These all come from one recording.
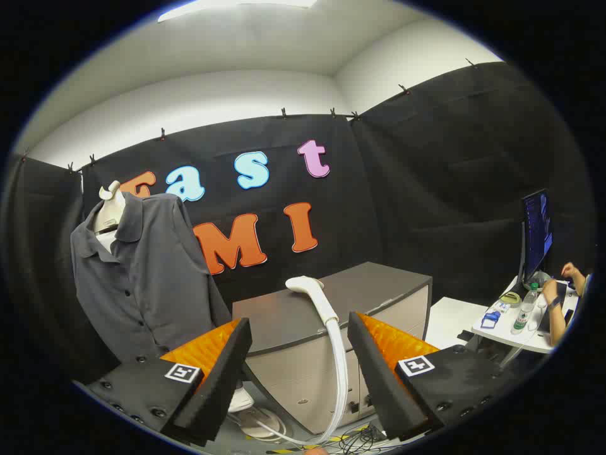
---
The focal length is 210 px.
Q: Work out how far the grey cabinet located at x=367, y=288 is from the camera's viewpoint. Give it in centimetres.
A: 56.4 cm
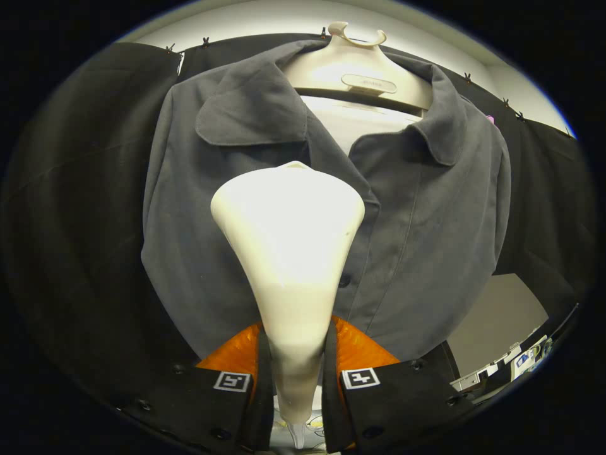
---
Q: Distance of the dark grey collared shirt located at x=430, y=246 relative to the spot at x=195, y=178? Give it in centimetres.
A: 24.8 cm
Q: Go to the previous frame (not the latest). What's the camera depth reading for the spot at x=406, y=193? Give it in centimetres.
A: 117.5 cm
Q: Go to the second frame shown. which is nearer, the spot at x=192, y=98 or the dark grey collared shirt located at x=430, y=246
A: the spot at x=192, y=98
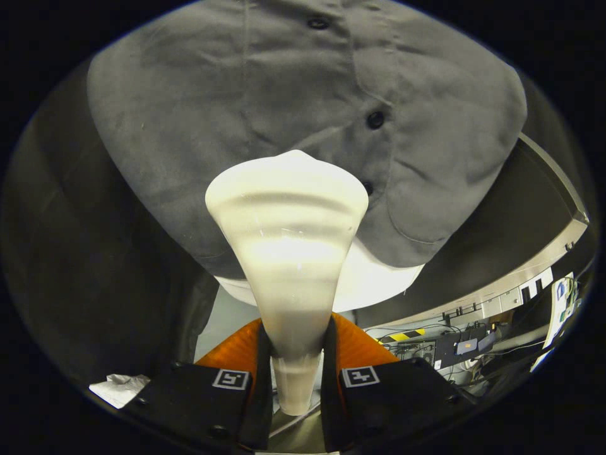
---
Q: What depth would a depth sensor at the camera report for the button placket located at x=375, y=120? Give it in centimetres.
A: 11.7 cm
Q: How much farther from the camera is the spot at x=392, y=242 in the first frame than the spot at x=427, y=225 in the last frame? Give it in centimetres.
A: 118.8 cm
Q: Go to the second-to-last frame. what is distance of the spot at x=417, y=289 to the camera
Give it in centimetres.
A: 21.5 cm
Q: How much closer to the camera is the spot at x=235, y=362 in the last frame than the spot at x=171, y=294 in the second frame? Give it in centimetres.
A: 12.2 cm
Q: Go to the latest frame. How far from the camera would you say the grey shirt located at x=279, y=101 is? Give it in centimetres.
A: 10.8 cm
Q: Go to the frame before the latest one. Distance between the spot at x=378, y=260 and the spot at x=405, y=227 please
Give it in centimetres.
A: 4.7 cm
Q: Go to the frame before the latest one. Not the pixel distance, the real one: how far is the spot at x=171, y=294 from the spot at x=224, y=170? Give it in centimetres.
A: 17.4 cm
